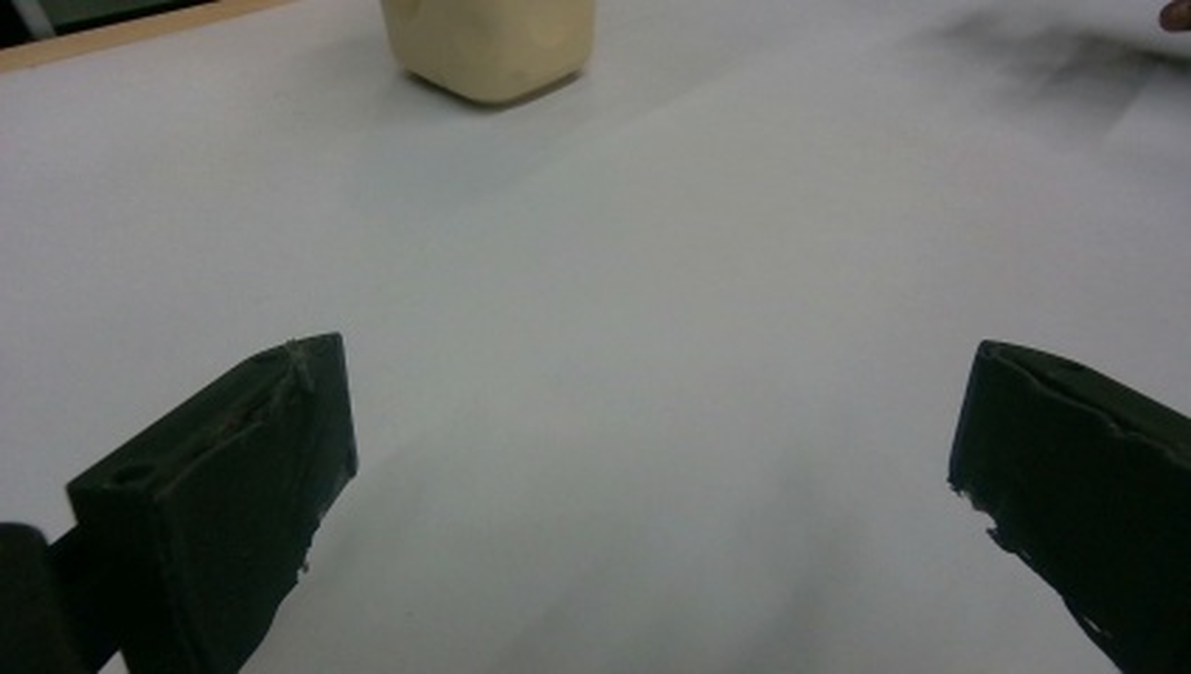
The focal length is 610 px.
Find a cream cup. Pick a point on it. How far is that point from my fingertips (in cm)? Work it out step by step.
Where the fingertips would meet: pixel (651, 372), depth ≈ 11.2 cm
Cream cup: pixel (492, 46), depth ≈ 26.0 cm
Forward = object depth − fingertip depth = 26.0 − 11.2 = 14.8 cm
Right of the fingertips ≈ -5.4 cm
Down from the fingertips ≈ -13.1 cm
Distance = √(forward² + right² + down²) = √(14.8² + (-5.4)² + (-13.1)²) = 20.5 cm
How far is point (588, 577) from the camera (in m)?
0.136
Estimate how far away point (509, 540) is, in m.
0.141
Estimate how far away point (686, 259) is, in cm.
21.4
